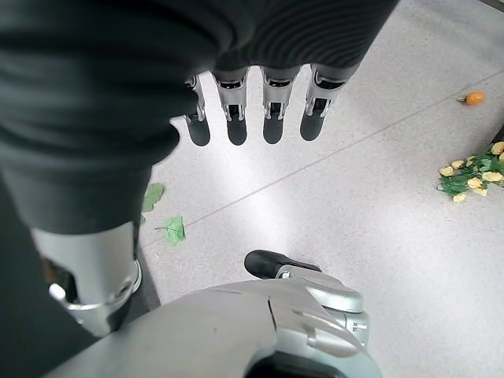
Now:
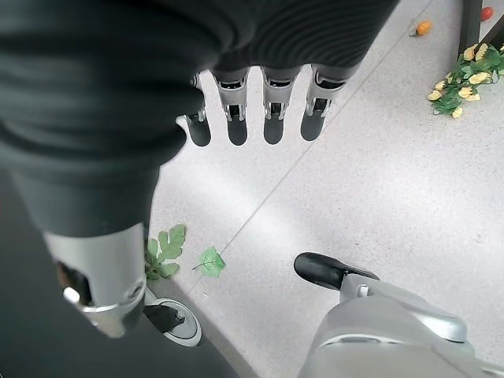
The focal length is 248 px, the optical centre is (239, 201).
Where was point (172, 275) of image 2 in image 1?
hidden
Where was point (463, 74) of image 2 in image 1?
[481, 165]
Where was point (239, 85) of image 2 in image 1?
on the gripper
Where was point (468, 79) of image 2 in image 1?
[482, 173]
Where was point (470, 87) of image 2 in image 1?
[482, 180]
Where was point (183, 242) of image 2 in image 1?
[157, 200]
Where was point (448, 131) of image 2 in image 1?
[441, 211]
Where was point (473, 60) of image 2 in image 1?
[497, 157]
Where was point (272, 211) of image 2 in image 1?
[247, 210]
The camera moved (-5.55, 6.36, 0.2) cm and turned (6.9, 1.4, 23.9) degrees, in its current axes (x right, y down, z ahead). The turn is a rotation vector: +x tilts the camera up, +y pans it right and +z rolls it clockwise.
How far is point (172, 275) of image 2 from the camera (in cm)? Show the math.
In image 1: hidden, so can't triangulate
Estimated depth: about 66.5 cm
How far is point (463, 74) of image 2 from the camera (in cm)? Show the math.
In image 1: (481, 165)
Lens distortion: small
With the camera's turn undone = (481, 165) rotated by (-6.9, -1.4, -23.9) degrees = (435, 106)
Disparity in y = 106 - 74 = 32 px
Pixels from centre = 106 - 201 = -95 px
Depth = (focal length * move down - pixels from centre * move ahead) / disparity = (248 * 6.36 - (-95) * 0.2) / 32 = (1577.28 - (-19)) / 32 = 1596.28 / 32 = 49.9 cm
